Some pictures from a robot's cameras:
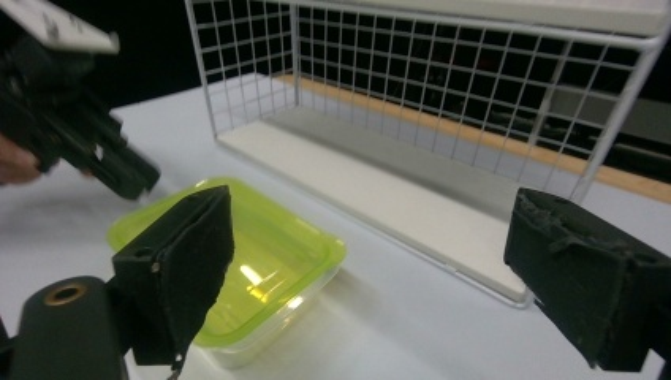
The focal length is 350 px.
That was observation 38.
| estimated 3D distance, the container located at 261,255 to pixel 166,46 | 67.4 centimetres. |
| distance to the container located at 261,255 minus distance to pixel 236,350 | 10.8 centimetres. |
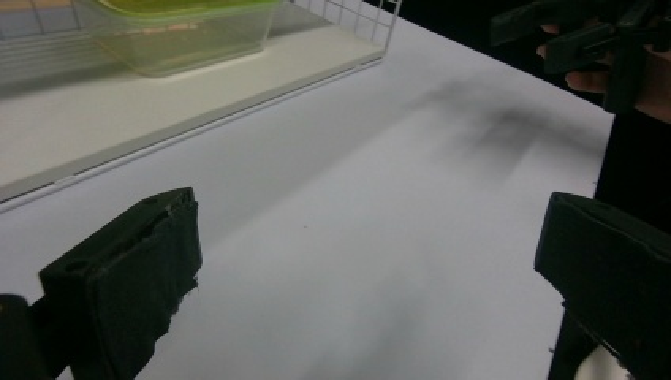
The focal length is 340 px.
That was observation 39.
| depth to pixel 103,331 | 5.6 centimetres. |
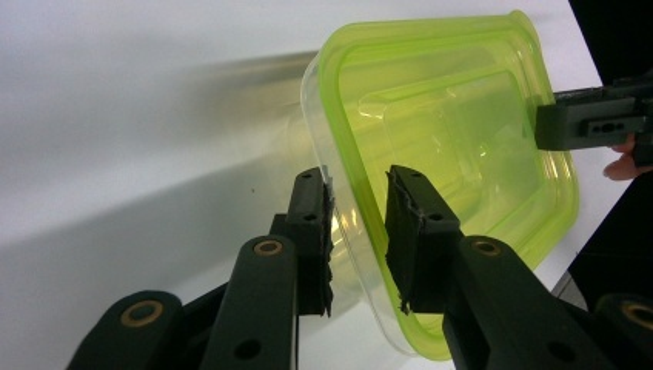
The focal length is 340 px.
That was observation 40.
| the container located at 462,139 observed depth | 17.9 centimetres. |
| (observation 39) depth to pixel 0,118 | 19.9 centimetres. |
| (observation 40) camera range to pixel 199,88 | 13.1 centimetres. |
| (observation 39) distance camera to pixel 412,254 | 20.6 centimetres. |
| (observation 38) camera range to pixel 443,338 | 23.8 centimetres. |
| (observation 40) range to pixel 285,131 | 14.8 centimetres. |
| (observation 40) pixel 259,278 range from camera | 6.2 centimetres. |
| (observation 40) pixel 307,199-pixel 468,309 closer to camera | Pixel 468,309. |
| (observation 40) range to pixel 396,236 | 8.9 centimetres. |
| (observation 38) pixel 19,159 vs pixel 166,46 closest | Pixel 19,159. |
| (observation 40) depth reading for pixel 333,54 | 9.7 centimetres. |
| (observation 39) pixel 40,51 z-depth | 25.5 centimetres. |
